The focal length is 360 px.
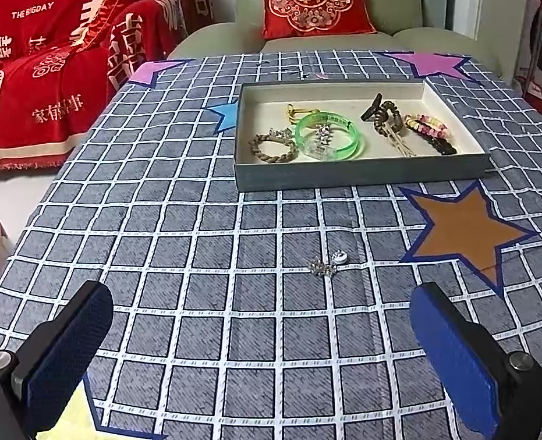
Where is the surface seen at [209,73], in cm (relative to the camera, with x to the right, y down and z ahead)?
(-11.5, -27.3, 62.7)

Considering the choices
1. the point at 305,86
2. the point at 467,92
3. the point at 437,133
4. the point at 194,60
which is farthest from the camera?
the point at 194,60

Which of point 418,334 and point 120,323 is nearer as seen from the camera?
point 418,334

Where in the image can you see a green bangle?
[327, 137]

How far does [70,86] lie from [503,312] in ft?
4.43

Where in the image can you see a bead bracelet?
(429,125)

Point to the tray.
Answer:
[359, 174]

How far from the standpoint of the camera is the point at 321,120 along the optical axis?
0.43 metres

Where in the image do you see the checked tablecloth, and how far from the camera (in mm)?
(233, 336), 256 mm

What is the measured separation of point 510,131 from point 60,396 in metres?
0.59

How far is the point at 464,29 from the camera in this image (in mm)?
1198

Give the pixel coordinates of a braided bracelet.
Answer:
[273, 147]

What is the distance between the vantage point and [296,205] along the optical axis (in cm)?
35.5

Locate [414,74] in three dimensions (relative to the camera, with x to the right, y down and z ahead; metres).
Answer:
(0.272, -0.265, 0.593)

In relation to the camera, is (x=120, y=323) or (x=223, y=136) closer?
(x=120, y=323)

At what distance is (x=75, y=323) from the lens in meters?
0.08

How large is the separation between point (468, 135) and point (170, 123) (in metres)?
0.41

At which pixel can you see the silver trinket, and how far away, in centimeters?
[332,267], 29.5 centimeters

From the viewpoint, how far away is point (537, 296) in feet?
0.82

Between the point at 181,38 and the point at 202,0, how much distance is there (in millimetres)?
607

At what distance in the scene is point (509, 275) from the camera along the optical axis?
10.73 inches

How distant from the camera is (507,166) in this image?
1.244ft

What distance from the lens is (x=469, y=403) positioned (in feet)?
0.23
